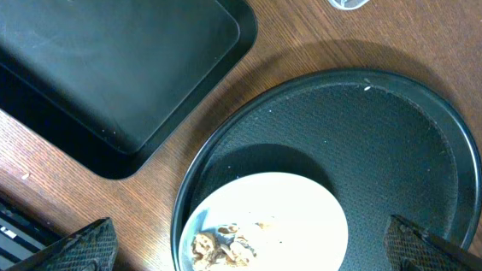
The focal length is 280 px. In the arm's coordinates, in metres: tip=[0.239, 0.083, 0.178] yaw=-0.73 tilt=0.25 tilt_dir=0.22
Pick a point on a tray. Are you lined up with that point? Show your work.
Tray: pixel (349, 128)
Going straight down, the gripper lands at: (224, 122)
Error right in the picture ≈ 0.134 m
Error up in the picture ≈ -0.012 m
Picture right, in the arm's axes = (cos(yaw), sin(yaw)) = (cos(-0.73), sin(-0.73)) = (0.745, -0.667)
Picture up, in the arm's axes = (-sin(yaw), cos(yaw)) = (0.667, 0.745)
Move = error right × picture right + error up × picture up = 0.134 × (0.745, -0.667) + (-0.012) × (0.667, 0.745) = (0.092, -0.098) m
New position = tip + move = (0.239, 0.083) + (0.092, -0.098) = (0.331, -0.015) m
Distance to move = √(0.092² + (-0.098)²) = 0.134 m
Lined up (within 0.02 m)? 0.134 ≥ 0.02, so no
